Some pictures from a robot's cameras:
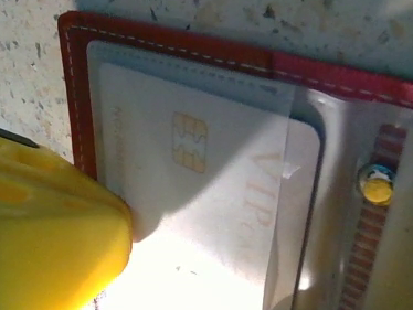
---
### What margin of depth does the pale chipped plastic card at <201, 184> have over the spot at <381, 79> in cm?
The pale chipped plastic card at <201, 184> is 2.5 centimeters farther back.

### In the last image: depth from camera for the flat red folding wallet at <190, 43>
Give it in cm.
Somewhere near 8.4 centimeters.

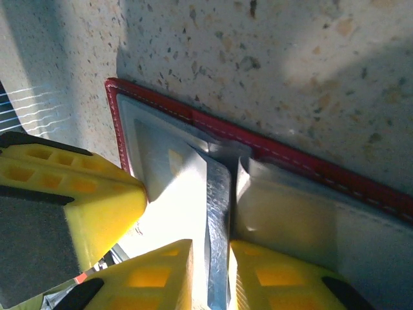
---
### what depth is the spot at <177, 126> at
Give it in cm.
Maybe 8.7 centimeters.

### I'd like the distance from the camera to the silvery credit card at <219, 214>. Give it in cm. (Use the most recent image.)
The silvery credit card at <219, 214> sits about 8.6 centimeters away.

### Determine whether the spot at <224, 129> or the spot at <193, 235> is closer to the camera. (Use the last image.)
The nearer one is the spot at <224, 129>.

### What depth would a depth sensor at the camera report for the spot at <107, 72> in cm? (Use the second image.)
Around 12.2 centimeters.

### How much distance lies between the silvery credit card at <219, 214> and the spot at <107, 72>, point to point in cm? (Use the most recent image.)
8.8 centimeters or so.

